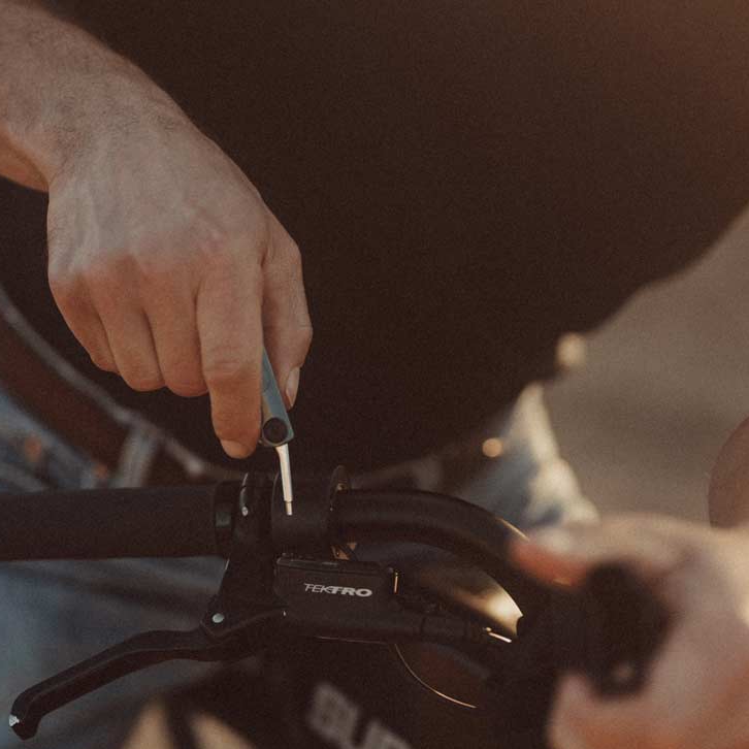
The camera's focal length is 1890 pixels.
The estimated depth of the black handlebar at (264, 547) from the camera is 71 centimeters.
